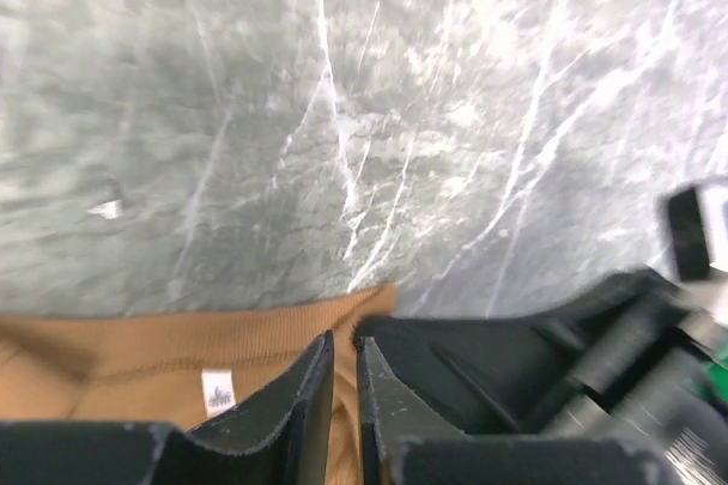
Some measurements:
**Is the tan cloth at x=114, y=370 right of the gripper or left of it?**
Left

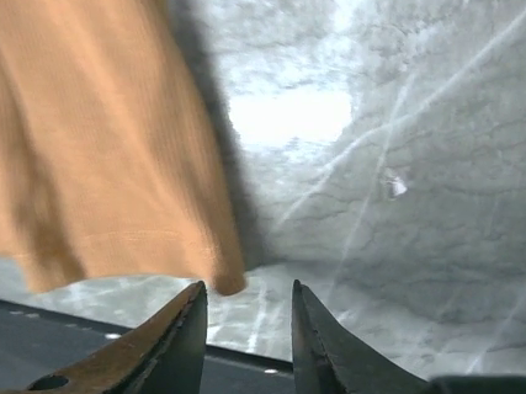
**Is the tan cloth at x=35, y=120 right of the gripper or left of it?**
Left

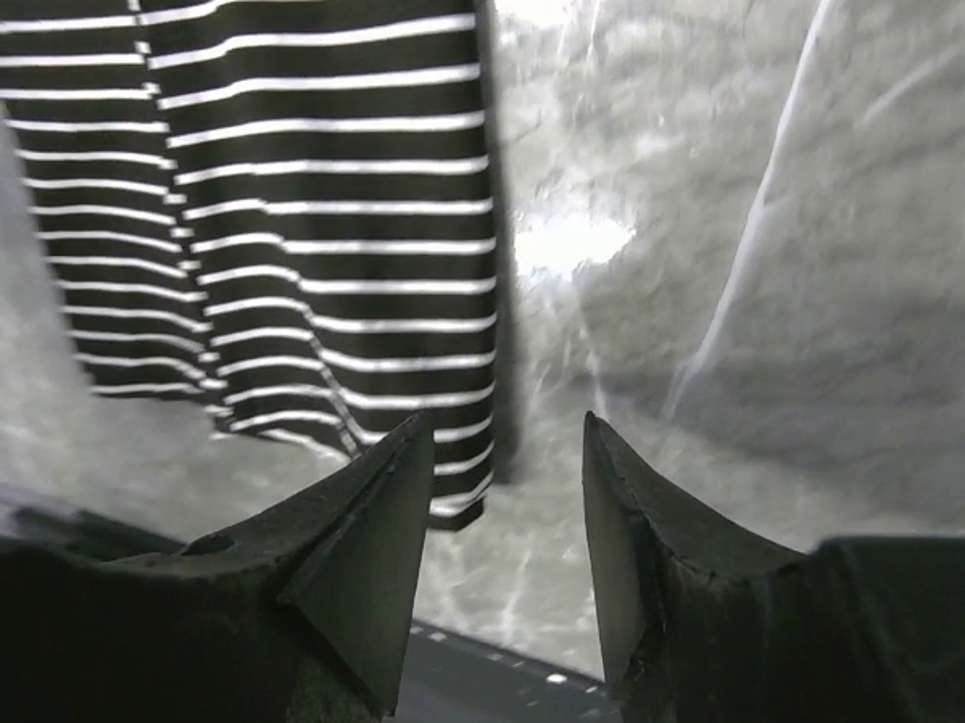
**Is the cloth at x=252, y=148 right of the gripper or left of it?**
Left

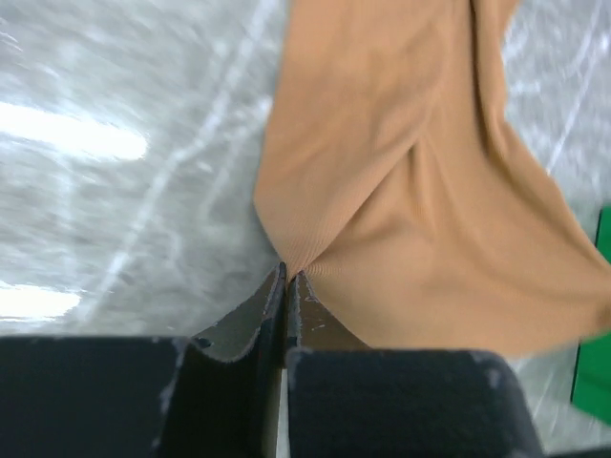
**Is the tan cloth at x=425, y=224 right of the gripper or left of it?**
Right

